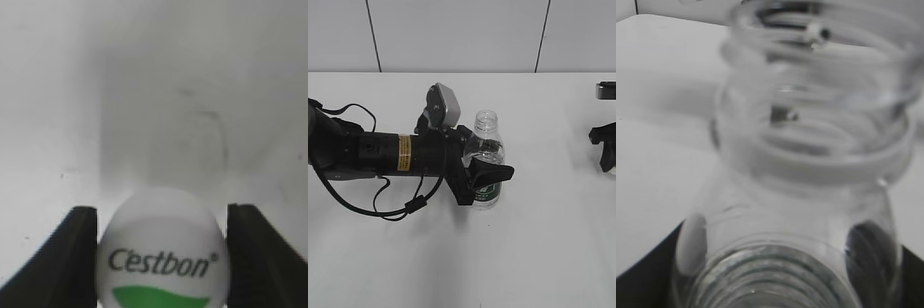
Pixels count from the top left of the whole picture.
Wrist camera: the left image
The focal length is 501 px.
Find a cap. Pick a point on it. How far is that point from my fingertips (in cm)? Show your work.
Where the fingertips would meet: pixel (164, 244), depth ~ 12.1 cm
Cap: pixel (164, 276), depth ~ 11.0 cm
Forward = object depth - fingertip depth = 11.0 - 12.1 = -1.1 cm
Right of the fingertips ~ 0.0 cm
Down from the fingertips ~ 0.5 cm
Straight-line distance = sqrt(forward**2 + right**2 + down**2) = sqrt((-1.1)**2 + 0.0**2 + 0.5**2) = 1.2 cm
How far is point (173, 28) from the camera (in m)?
0.116
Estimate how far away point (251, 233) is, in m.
0.101
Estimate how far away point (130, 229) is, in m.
0.111
